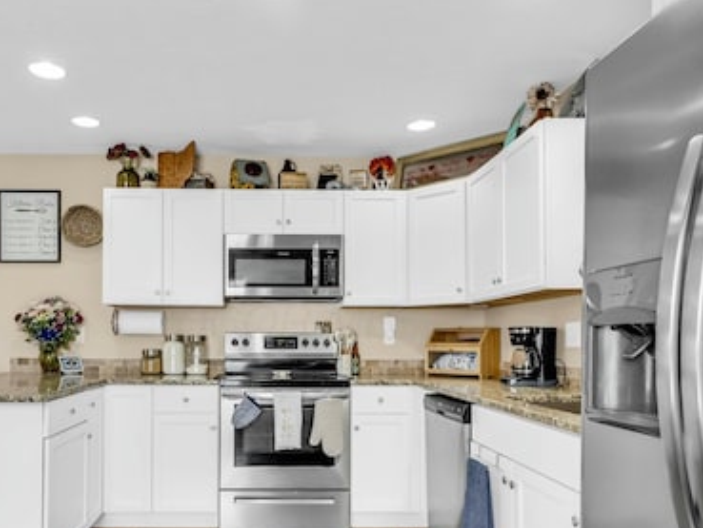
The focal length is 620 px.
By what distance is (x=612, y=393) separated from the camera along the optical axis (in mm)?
1324

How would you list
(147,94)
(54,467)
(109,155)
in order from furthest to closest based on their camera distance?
1. (109,155)
2. (147,94)
3. (54,467)

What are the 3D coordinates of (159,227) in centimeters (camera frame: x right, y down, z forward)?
(-123, -23, 387)

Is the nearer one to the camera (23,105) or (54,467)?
(54,467)

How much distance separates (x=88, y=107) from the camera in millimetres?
3395

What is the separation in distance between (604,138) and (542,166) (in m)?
1.51

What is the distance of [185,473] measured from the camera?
11.2 feet

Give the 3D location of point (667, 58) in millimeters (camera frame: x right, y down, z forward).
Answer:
(551, -356, 1183)

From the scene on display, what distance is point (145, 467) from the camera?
3398mm

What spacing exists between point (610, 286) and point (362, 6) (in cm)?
165

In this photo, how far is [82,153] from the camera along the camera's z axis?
4.20 metres

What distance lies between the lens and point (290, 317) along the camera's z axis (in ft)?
13.9

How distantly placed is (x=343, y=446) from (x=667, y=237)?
268cm

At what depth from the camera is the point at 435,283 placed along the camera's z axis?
3936 millimetres

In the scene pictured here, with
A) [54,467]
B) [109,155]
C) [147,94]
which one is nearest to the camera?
[54,467]

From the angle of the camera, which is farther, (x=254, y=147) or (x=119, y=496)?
(x=254, y=147)

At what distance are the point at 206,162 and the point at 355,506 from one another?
8.12ft

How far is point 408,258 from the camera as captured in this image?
404 cm

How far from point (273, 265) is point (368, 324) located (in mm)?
837

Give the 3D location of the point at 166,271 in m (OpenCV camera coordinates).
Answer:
(-1.18, 0.05, 3.86)

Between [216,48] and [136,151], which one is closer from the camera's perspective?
[216,48]

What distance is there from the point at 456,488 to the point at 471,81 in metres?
1.98

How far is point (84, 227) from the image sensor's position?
417 cm
